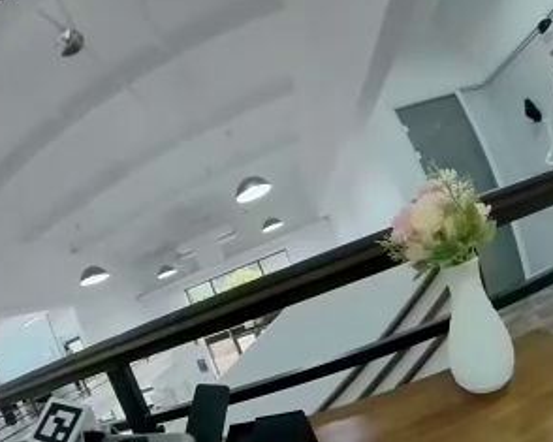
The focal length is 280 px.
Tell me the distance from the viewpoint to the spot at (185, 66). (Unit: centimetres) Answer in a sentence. The z-distance from the camera to the spot at (185, 66) is 345.8 cm.
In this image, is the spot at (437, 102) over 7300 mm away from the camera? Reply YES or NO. NO
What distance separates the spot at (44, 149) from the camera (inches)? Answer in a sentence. The spot at (44, 149) appears at a camera distance of 125.5 in.
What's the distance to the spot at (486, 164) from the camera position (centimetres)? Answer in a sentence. From the lens, the spot at (486, 164) is about 319.8 cm away.
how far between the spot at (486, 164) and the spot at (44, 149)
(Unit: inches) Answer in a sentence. The Euclidean distance from the spot at (486, 164) to the spot at (44, 149) measures 213.4 in.
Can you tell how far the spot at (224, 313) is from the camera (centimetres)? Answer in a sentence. The range from the camera to the spot at (224, 313) is 58.7 cm.
